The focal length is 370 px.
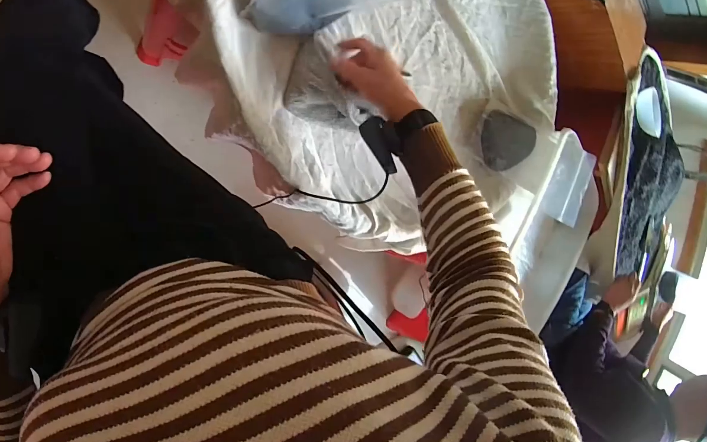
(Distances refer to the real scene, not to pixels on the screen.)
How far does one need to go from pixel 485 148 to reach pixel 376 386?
0.605 metres

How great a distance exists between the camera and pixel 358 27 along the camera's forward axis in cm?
52.3

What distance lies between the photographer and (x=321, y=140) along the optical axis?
535mm

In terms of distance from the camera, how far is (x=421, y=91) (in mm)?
610

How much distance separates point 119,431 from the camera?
145 mm

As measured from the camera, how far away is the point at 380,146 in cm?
43.3

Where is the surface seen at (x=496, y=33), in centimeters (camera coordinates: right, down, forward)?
(33.6, -38.9, 67.6)

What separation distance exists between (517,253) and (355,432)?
2.324ft

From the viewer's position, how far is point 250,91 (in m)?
0.411

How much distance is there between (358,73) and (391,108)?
67mm

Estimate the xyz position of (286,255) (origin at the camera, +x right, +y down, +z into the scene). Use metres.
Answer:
(-0.077, 0.040, 0.417)

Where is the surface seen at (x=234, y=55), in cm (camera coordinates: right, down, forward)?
(-13.3, -19.9, 38.6)

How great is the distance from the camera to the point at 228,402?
0.546 feet

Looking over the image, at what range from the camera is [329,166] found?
1.754ft

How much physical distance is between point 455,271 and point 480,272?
0.126ft

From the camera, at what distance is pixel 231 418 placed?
0.161m
